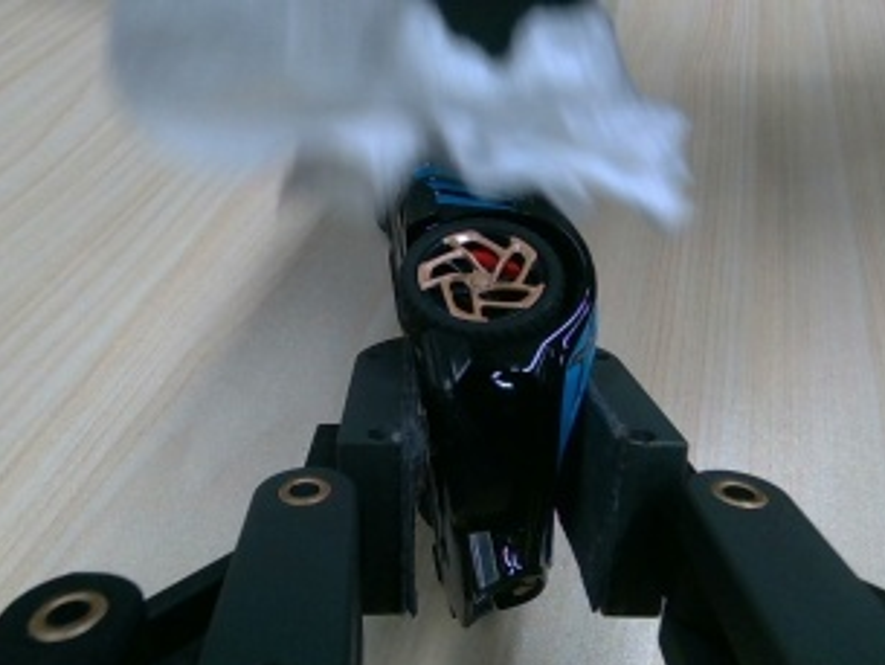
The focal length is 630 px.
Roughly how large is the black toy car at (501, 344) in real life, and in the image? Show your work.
Physical size ≈ 5.4 cm
Edges: (483, 197), (533, 595)
Size in the image = sqrt((533 - 483)^2 + (595 - 197)^2) = 401 px
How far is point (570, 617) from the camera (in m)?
0.120
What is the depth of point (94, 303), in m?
0.168
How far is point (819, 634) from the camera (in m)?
0.050
